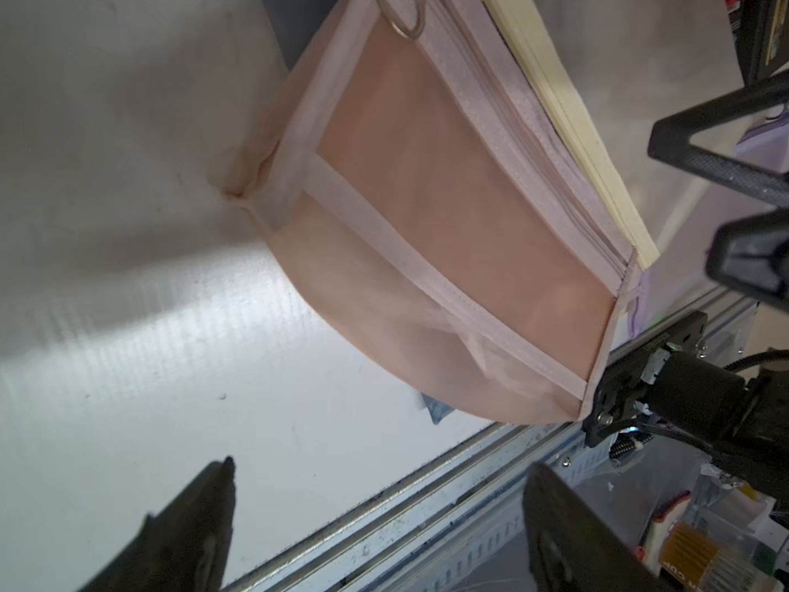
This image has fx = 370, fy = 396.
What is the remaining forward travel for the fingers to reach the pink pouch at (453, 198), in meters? 0.094 m.
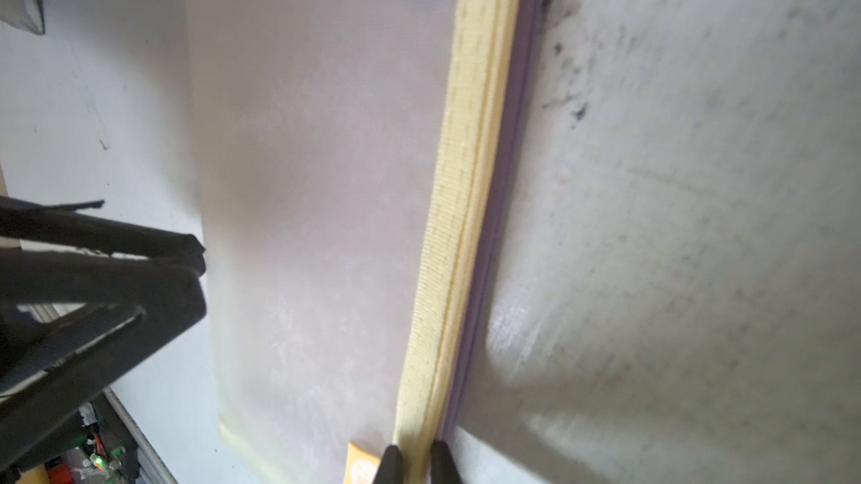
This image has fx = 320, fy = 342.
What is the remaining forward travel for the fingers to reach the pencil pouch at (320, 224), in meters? 0.043 m.
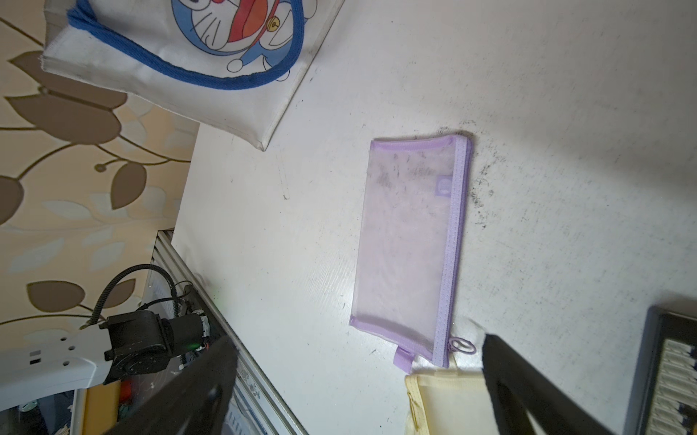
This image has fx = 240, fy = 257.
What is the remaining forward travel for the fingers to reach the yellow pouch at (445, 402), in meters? 0.076 m.
